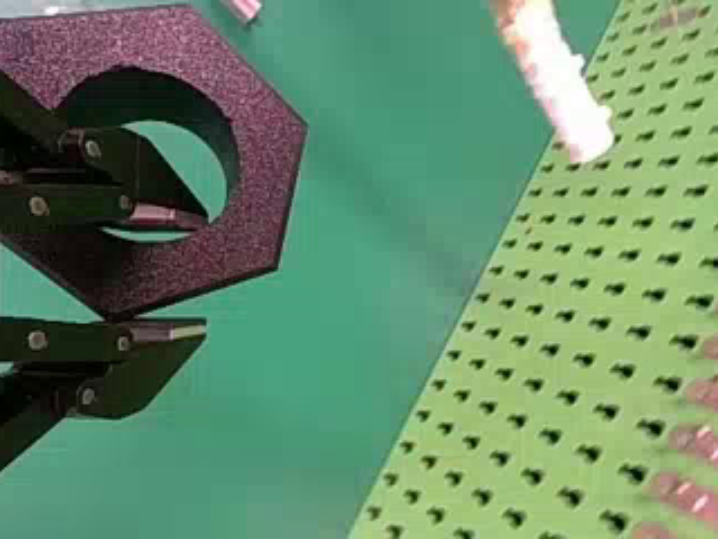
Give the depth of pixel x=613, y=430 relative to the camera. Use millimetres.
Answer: Around 495 millimetres
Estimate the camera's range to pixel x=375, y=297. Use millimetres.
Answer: Around 680 millimetres
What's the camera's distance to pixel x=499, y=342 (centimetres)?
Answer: Around 67.2 centimetres
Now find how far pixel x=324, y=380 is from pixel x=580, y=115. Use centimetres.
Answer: Around 45.6 centimetres
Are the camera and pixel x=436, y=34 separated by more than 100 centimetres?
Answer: No
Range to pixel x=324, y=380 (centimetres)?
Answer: Around 66.7 centimetres
